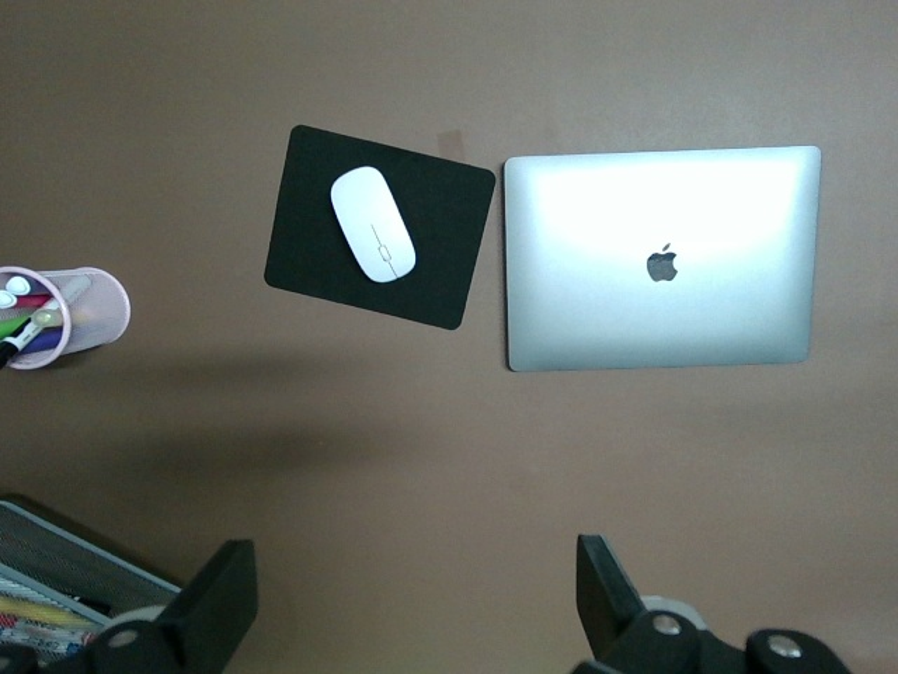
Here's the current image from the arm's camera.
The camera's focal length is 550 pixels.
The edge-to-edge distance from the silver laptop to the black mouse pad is 12 millimetres.
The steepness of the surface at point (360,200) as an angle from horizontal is 8 deg.
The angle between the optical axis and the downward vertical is 9 deg.
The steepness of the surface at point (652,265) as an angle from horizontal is 0 deg.
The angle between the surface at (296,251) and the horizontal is 0 deg.
